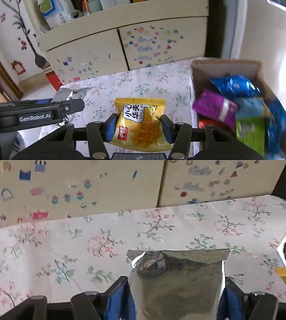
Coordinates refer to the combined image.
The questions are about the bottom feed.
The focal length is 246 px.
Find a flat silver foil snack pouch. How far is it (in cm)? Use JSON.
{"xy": [179, 292], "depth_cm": 11.9}
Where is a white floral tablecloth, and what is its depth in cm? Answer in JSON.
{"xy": [80, 246], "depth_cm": 31.1}
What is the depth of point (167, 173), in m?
0.364
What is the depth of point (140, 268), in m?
0.125
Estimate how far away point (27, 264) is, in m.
0.268
